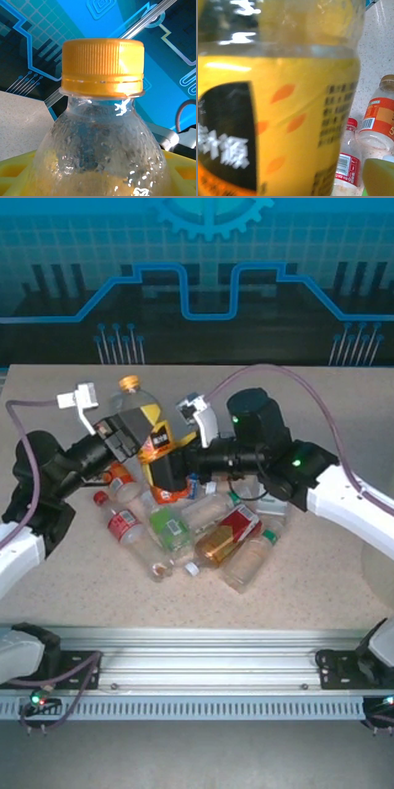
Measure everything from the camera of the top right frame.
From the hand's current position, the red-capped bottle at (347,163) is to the right.
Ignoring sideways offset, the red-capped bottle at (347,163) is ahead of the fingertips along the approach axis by 0.16 meters.
